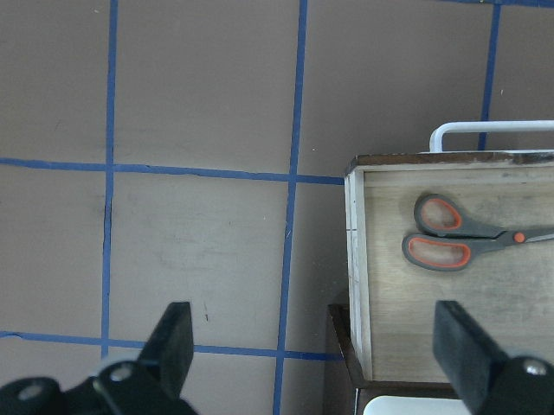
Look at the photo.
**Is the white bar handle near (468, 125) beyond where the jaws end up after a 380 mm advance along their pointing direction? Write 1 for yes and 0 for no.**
0

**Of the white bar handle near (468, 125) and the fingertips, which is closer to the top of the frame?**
the white bar handle near (468, 125)

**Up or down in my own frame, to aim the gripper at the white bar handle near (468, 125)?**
up

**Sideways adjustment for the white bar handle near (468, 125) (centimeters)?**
right 16.1

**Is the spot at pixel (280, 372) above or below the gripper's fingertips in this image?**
below

